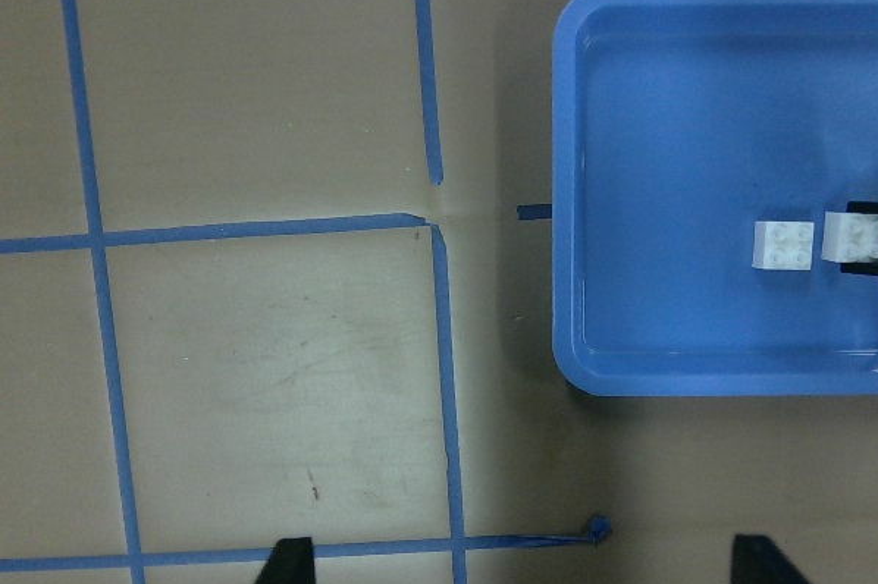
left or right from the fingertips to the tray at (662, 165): right
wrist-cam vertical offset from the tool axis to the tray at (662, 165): up: 114 mm
